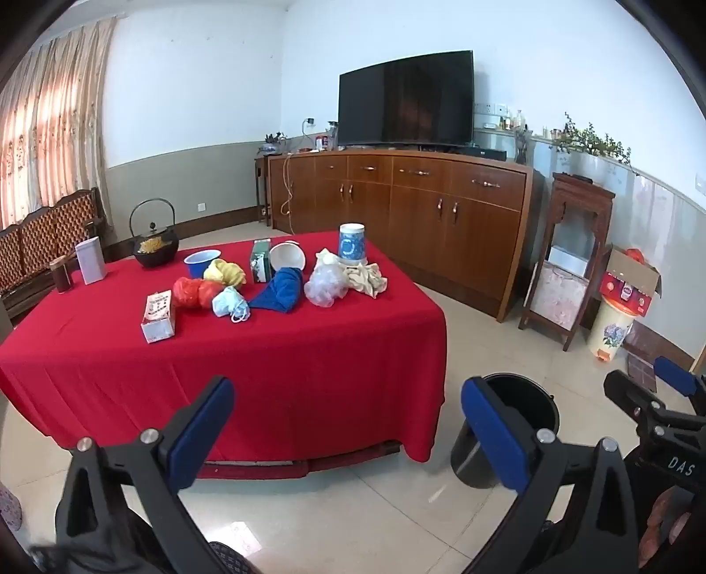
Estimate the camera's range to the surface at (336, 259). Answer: 1.8 ft
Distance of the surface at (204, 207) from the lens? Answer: 8.4 ft
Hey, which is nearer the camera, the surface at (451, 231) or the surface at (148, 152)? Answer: The surface at (451, 231)
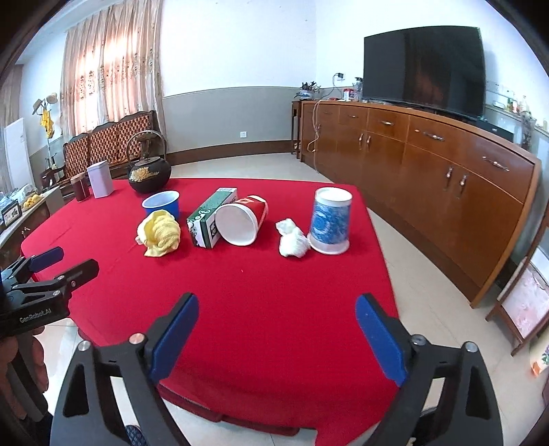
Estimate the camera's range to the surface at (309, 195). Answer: 1.7 ft
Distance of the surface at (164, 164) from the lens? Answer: 1.8 ft
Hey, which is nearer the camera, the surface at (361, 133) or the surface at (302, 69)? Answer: The surface at (361, 133)
